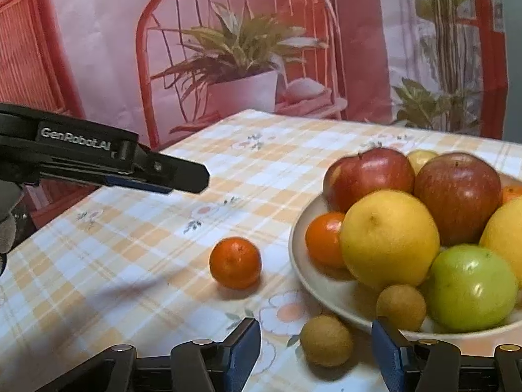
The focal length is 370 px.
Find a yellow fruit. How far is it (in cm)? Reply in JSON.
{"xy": [389, 241], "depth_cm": 18.3}
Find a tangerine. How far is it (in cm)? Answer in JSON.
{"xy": [234, 259], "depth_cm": 24.1}
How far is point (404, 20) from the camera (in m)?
0.72
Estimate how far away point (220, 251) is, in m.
0.24
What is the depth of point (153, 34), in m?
0.57
